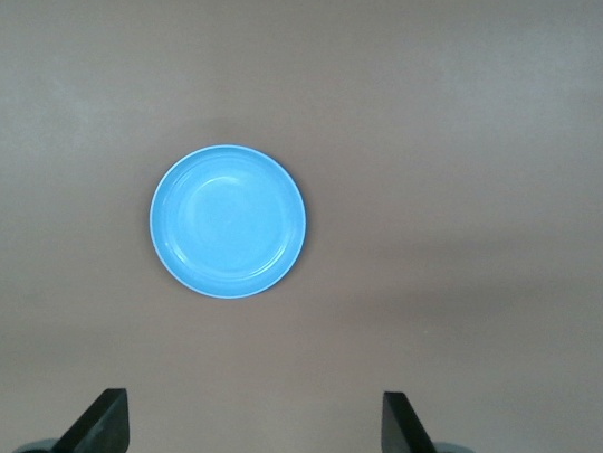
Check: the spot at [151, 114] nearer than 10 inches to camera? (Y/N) N
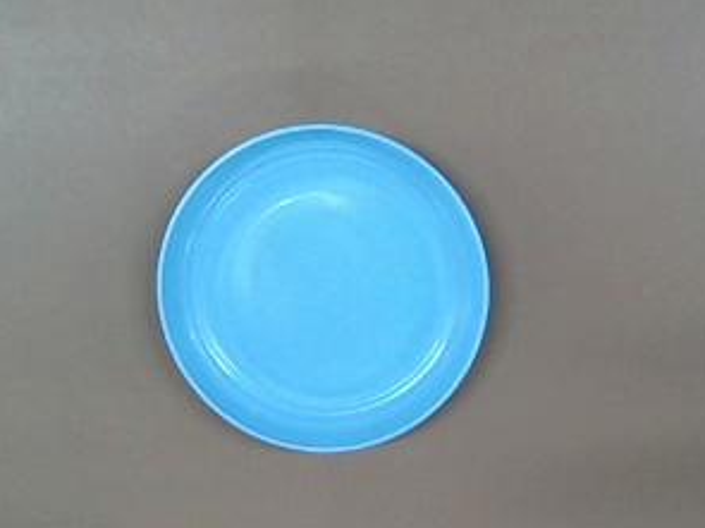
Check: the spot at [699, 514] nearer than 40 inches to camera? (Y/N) Y
